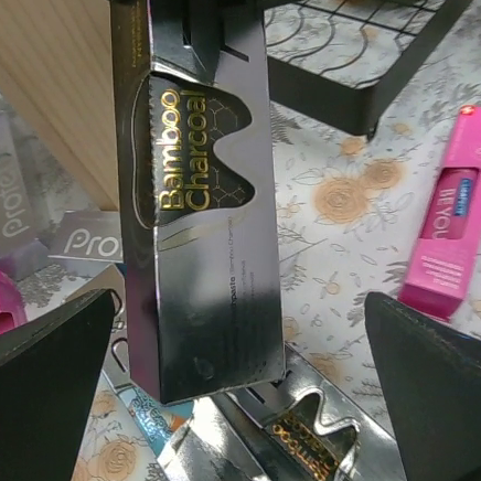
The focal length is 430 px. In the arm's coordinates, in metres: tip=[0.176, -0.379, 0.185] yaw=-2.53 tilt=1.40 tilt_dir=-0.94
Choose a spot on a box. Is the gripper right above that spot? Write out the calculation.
Box: at (196, 192)
Where the gripper would land: (237, 302)
Gap right in the image ≈ -0.008 m
Gap up in the image ≈ 0.025 m
Image right, in the arm's axes = (cos(yaw), sin(yaw)) = (cos(-2.53), sin(-2.53)) = (-0.819, -0.574)
Image up, in the arm's axes = (-sin(yaw), cos(yaw)) = (0.574, -0.819)
Move = gap right * image right + gap up * image up = -0.008 * (-0.819, -0.574) + 0.025 * (0.574, -0.819) = (0.021, -0.016) m
Goal = tip + move = (0.176, -0.379) + (0.021, -0.016) = (0.197, -0.395) m
Length of the move = sqrt(0.021^2 + (-0.016)^2) = 0.026 m
Lined up (within 0.02 m)? 0.026 >= 0.02, so no
